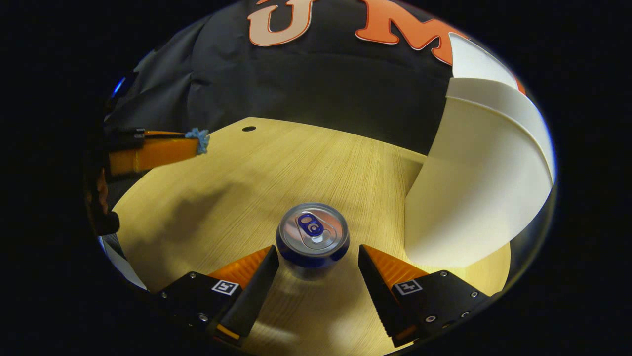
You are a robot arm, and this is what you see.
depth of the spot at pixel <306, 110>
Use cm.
51.8 cm
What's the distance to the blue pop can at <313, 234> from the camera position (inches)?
4.5 in
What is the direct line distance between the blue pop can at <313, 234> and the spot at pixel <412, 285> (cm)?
8.4 cm
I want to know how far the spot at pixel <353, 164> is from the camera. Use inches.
15.1 in
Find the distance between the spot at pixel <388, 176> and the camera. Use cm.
35.3 cm
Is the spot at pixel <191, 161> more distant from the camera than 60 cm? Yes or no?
No
